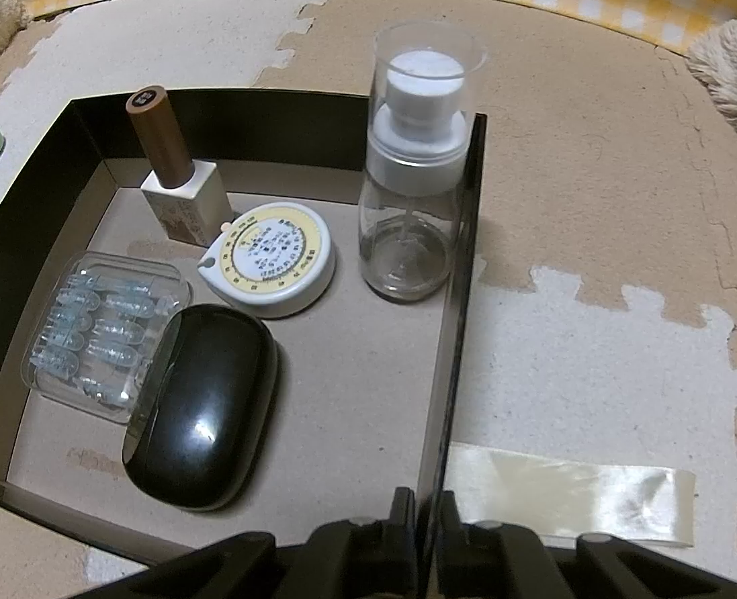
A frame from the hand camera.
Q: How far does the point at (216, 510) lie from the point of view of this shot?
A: From the lens, the point at (216, 510) is about 0.179 m away.
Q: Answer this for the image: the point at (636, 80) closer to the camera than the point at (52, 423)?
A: No
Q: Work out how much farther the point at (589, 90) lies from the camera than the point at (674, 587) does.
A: From the viewpoint, the point at (589, 90) is farther than the point at (674, 587) by approximately 0.250 m.
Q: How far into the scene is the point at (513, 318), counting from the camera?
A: The distance between the lens and the point at (513, 318) is 0.220 m.
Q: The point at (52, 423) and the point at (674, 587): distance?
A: Between the point at (52, 423) and the point at (674, 587), the distance is 0.243 m.
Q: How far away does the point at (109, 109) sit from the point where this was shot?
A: The z-distance from the camera to the point at (109, 109) is 0.209 m.
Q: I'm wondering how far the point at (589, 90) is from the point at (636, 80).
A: The distance of the point at (636, 80) from the point at (589, 90) is about 0.056 m.
